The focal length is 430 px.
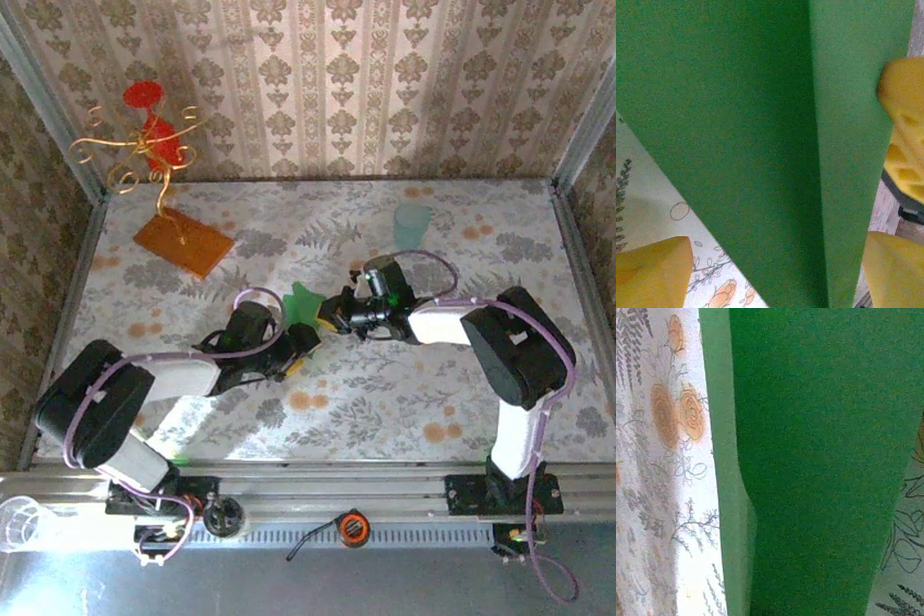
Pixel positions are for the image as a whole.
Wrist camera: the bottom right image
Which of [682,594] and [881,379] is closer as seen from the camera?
[881,379]

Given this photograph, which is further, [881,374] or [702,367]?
[702,367]

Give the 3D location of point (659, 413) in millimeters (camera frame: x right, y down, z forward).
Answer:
(-67, -30, 259)

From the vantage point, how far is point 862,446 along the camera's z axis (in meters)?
0.098

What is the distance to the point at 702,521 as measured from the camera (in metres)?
0.244

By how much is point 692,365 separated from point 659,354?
0.042m

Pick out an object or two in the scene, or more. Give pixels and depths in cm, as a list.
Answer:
- green paper (824, 397): 9.8 cm

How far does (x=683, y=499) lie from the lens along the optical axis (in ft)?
0.860

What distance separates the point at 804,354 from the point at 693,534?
0.610ft

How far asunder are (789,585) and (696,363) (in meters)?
0.128

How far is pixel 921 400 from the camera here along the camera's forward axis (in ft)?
0.306

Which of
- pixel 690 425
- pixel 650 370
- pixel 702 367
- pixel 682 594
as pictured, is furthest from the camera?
pixel 682 594

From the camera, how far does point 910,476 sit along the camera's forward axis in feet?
0.373

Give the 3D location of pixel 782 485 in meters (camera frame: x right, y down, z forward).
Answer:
(0.003, 0.006, 0.105)

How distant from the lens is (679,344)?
0.213 metres

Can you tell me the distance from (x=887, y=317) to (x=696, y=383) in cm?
13.0

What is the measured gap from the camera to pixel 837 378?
97 millimetres

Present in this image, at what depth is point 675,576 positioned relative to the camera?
1.040 ft
